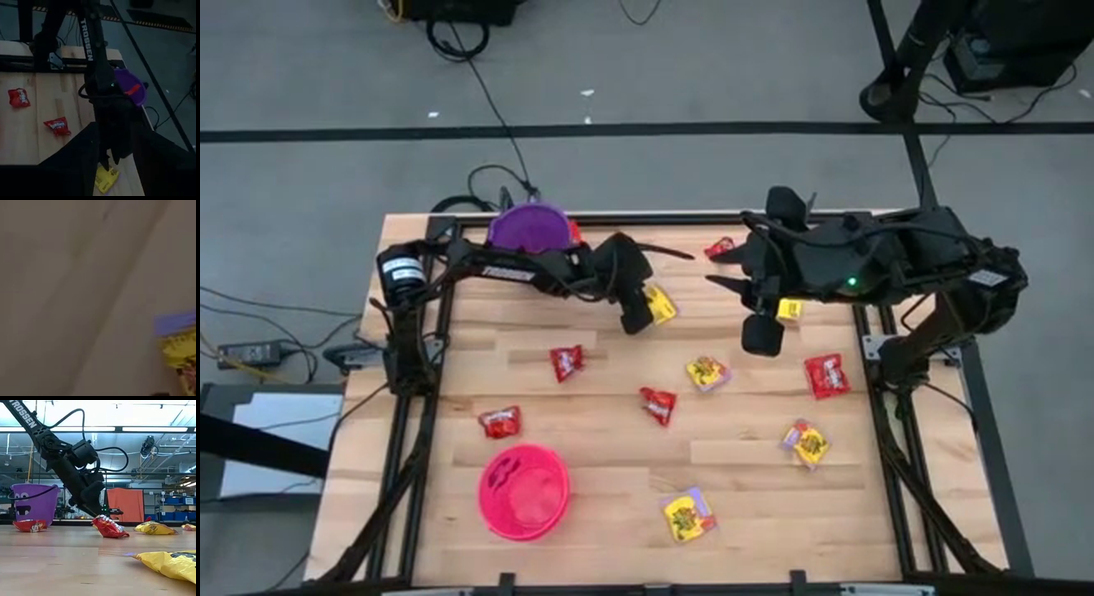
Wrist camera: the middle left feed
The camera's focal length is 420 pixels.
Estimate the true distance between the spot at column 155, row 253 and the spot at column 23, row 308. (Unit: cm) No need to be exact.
About 5 cm
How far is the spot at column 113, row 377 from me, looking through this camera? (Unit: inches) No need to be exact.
About 6 in
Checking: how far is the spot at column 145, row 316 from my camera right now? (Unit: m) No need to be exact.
About 0.15 m
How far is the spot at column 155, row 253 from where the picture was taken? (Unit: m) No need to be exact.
About 0.16 m
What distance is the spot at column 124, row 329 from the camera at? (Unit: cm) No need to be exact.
About 15 cm
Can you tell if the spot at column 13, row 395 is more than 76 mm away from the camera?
Yes
